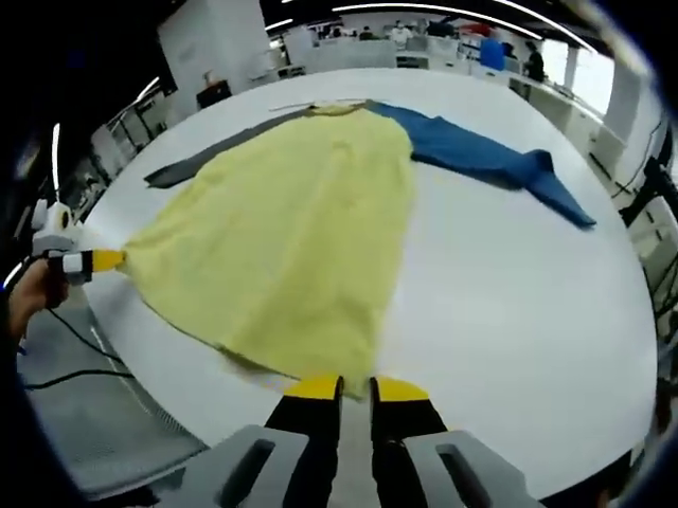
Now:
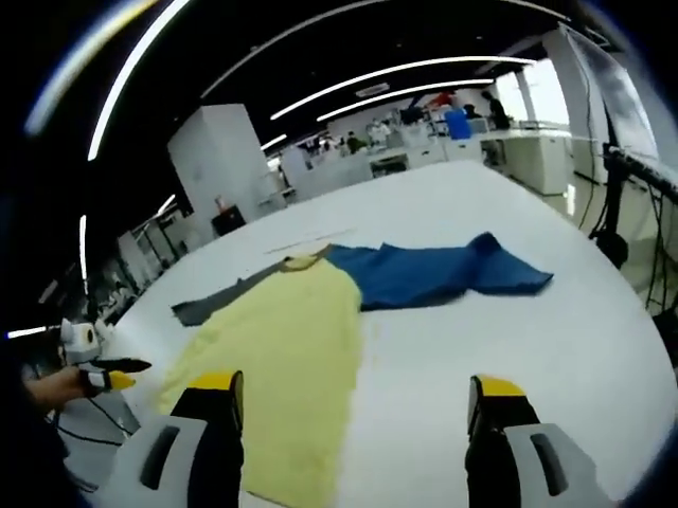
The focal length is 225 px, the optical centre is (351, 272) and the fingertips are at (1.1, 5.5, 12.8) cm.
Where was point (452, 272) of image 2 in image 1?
[513, 164]
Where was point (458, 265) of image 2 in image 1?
[518, 161]
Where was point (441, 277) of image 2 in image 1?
[501, 163]
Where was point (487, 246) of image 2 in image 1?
[544, 162]
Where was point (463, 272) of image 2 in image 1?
[524, 169]
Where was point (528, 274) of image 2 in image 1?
[576, 208]
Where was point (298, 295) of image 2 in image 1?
[333, 135]
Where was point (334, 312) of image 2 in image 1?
[383, 151]
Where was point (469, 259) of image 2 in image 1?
[530, 163]
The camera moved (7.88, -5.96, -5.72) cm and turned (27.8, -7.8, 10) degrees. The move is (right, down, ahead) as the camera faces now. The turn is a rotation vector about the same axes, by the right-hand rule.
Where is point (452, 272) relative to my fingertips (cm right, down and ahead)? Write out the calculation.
Match in image 1: (513, 164)
Lens distortion: too large to triangulate
Depth ~ 26.4 cm
Right of the camera ~ 12.8 cm
Down from the camera ~ 0.0 cm
From the fingertips = (right, down, depth) - fingertips = (12.8, 0.0, 26.4) - (1.1, 5.5, 12.8) = (11.7, -5.5, 13.6) cm
Between the fingers? no
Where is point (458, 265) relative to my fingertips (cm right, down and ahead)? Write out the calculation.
Match in image 1: (518, 161)
Lens distortion: too large to triangulate
Depth ~ 26.9 cm
Right of the camera ~ 13.8 cm
Down from the camera ~ -1.0 cm
From the fingertips = (right, down, depth) - fingertips = (13.8, -1.0, 26.9) - (1.1, 5.5, 12.8) = (12.7, -6.5, 14.1) cm
Between the fingers? no
